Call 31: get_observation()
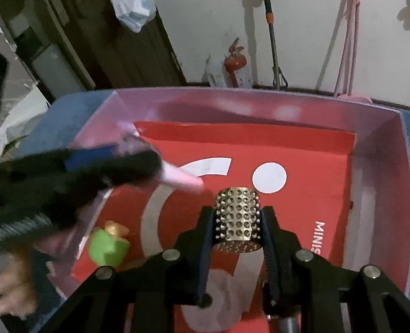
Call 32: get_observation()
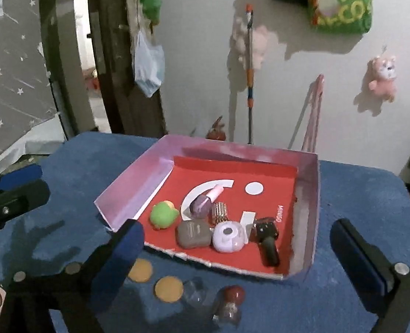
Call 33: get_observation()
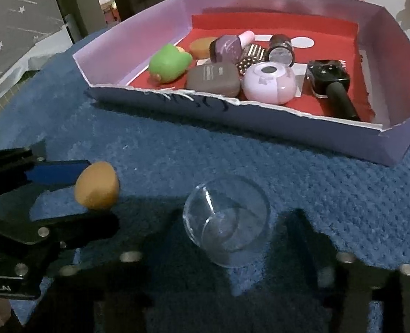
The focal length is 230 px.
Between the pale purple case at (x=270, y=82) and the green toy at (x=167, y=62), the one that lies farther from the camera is the green toy.
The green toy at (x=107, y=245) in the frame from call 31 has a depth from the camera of 18.5 cm.
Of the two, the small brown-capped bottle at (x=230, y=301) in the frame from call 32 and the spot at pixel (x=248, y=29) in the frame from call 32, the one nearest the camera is the small brown-capped bottle at (x=230, y=301) in the frame from call 32.
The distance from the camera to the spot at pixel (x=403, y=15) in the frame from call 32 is 62.2 cm.
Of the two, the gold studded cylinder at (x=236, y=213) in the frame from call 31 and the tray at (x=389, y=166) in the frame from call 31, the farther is the tray.
